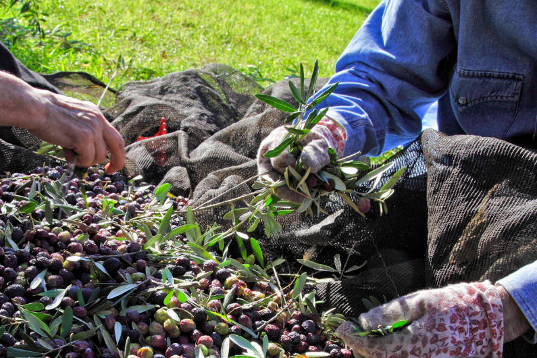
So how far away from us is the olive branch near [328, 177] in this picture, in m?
Around 0.987m.

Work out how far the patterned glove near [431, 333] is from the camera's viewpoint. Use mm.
The patterned glove near [431, 333] sits about 836mm away.

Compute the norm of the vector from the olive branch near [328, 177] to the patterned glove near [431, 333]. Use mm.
Around 264mm, point to point.

